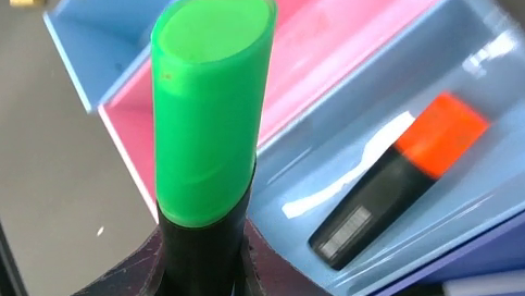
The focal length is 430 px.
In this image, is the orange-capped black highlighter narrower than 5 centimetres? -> Yes.
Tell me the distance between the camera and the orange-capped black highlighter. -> 19.6 centimetres.
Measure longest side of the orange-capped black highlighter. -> 10.3 centimetres.
